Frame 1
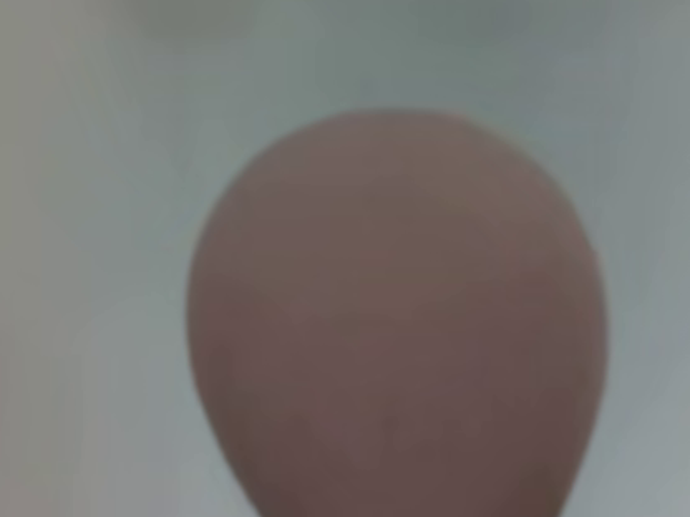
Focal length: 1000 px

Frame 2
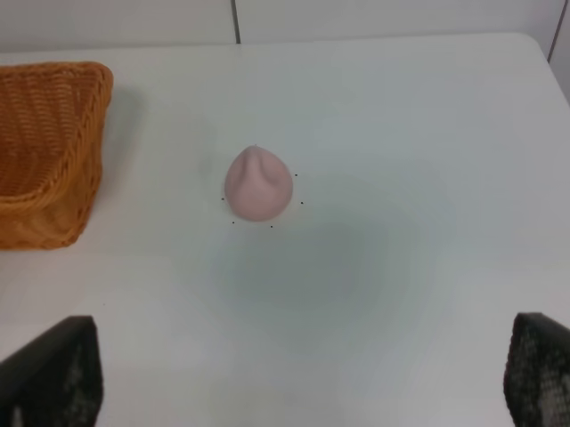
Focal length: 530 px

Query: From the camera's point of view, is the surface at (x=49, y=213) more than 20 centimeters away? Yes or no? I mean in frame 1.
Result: Yes
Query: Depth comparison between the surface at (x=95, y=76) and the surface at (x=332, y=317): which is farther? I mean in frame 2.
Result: The surface at (x=95, y=76)
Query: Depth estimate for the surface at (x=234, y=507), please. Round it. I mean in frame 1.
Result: 29 centimeters
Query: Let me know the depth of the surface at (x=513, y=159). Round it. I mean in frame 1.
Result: 26 centimeters
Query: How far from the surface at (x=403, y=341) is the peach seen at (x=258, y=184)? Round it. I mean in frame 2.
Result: 18 centimeters
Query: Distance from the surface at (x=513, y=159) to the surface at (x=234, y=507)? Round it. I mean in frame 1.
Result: 13 centimeters
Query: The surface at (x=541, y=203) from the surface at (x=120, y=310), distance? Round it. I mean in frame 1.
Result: 12 centimeters
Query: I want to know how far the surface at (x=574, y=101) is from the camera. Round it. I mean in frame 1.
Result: 25 centimeters
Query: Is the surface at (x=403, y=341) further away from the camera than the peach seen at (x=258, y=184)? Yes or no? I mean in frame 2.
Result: No
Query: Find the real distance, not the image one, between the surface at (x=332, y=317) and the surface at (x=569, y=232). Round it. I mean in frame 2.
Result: 21 centimeters
